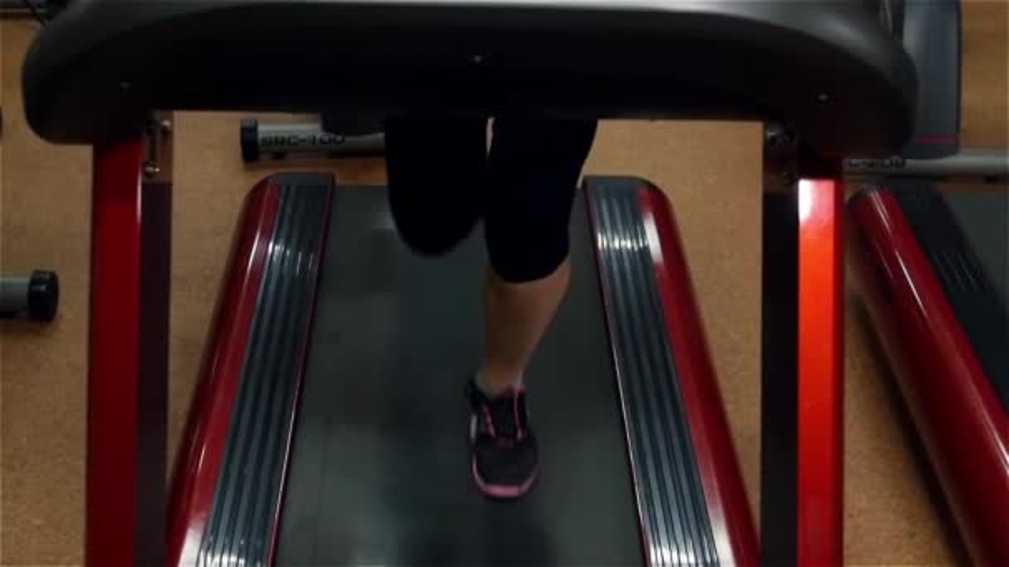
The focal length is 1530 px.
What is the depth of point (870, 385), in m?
2.89
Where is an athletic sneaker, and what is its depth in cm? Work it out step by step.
Location: (502, 443)
Opposite edges: (495, 397), (510, 498)
Apparent span = √((510 - 495)² + (498 - 397)²) = 102 px
True span ≈ 16.9 cm
Depth = focal length · true span / apparent span = 1530 · 16.9 / 102 = 253.5 cm
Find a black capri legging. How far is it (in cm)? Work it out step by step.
Location: (488, 186)
Opposite edges: (389, 173), (573, 198)
Apparent span = √((573 - 389)² + (198 - 173)²) = 186 px
True span ≈ 27.2 cm
Depth = focal length · true span / apparent span = 1530 · 27.2 / 186 = 223.7 cm
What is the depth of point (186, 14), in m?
1.68
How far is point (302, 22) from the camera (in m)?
1.68
